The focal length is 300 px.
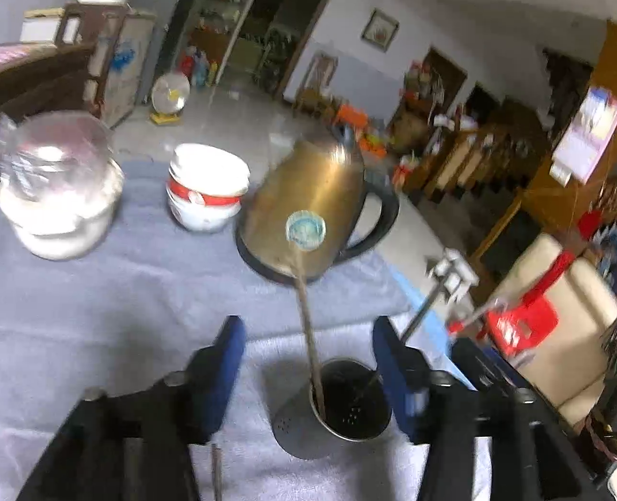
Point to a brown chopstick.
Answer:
[307,326]

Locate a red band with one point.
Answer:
[220,200]

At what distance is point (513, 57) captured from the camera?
3.463 meters

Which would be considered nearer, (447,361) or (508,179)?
(447,361)

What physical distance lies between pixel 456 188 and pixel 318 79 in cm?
257.1

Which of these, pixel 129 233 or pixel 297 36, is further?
pixel 297 36

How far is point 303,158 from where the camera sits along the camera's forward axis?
0.366m

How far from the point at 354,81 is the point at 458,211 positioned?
2712 millimetres

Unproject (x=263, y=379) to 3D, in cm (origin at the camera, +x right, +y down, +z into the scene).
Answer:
(-5.1, 14.6, 30.7)

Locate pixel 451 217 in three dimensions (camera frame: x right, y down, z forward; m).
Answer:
(1.454, -0.334, 2.722)

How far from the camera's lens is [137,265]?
341mm

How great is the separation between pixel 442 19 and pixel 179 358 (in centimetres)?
549.7

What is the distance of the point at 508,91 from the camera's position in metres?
4.253

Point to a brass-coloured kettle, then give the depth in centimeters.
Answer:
(312,211), 38.0 centimeters

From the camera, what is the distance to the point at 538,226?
1.755 m

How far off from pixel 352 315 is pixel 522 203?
203.9 cm

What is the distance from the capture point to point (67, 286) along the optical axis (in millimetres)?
265

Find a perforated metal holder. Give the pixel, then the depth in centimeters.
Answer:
(345, 403), 24.5 centimeters

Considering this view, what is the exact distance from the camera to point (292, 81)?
395.0 centimetres

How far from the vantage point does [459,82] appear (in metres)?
4.185

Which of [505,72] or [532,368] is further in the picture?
[505,72]
